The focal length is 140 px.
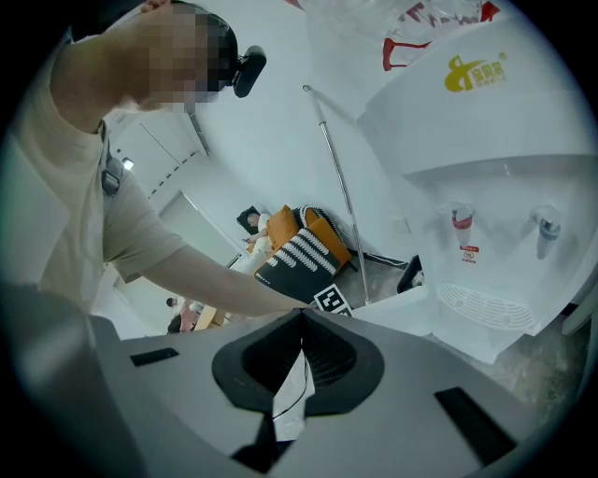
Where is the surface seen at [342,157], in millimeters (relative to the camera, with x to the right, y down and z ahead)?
(176, -359, 549)

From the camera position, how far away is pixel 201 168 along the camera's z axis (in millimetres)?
2607

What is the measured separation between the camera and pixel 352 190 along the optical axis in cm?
66.2

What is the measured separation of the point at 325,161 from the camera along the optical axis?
64.4 centimetres

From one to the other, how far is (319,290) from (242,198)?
2.82 metres

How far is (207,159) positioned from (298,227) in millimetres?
3137

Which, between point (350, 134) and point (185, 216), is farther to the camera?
point (185, 216)

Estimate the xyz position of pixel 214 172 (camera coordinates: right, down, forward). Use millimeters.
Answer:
(-1952, -1529, 2707)

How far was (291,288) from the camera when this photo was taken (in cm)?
83.9

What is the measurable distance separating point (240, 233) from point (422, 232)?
10.712 feet

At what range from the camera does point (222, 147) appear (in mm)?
1664

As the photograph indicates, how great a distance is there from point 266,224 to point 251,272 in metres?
0.54

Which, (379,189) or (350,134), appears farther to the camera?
(379,189)

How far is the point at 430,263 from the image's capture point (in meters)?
0.23

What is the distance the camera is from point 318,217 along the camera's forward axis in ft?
3.26

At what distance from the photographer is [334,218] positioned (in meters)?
1.01

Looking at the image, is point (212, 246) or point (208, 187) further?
point (212, 246)
